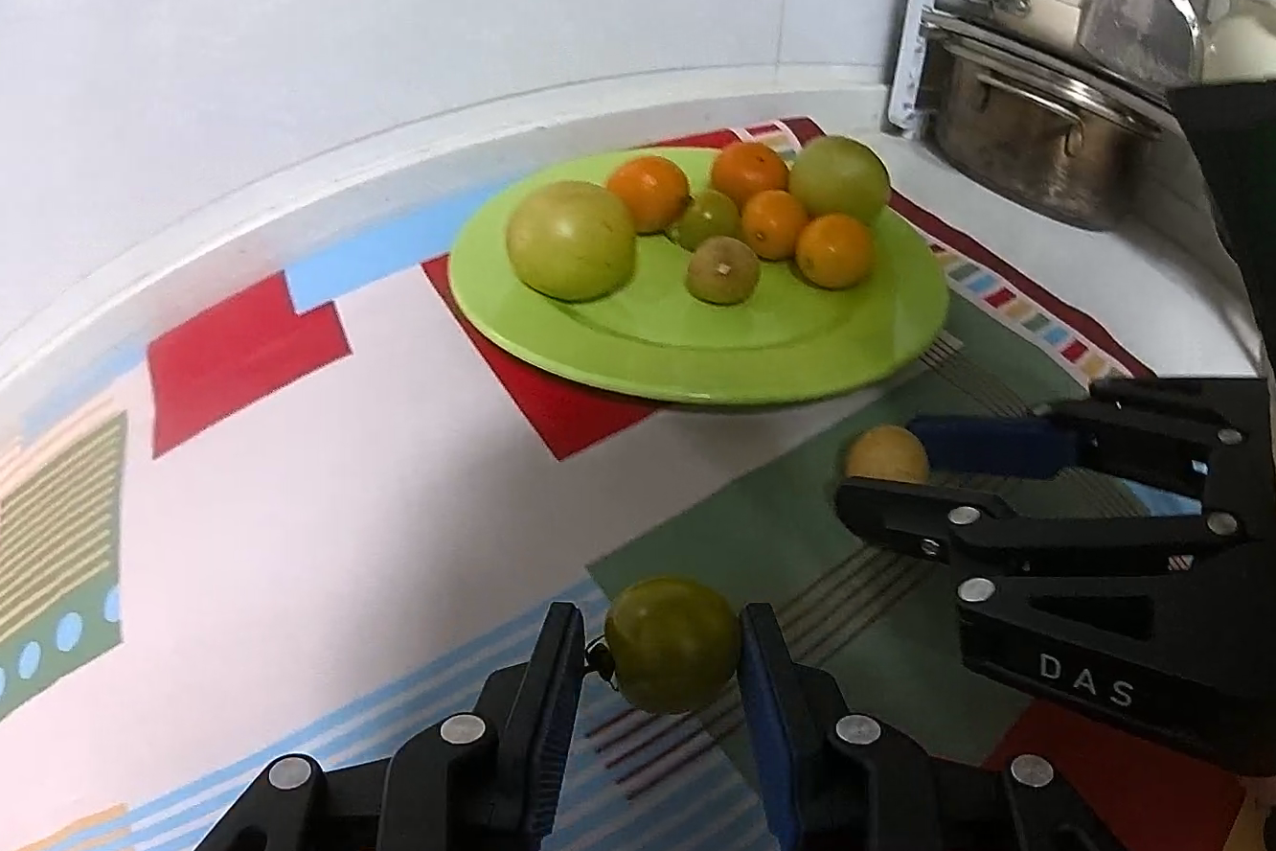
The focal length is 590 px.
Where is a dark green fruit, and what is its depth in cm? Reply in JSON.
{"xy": [672, 655], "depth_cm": 10.5}
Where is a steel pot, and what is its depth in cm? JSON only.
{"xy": [1031, 126], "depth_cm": 31.0}
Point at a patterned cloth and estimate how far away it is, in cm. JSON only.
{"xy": [264, 510], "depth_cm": 16.9}
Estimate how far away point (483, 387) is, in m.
0.207
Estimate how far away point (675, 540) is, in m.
0.167
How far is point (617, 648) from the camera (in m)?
0.107
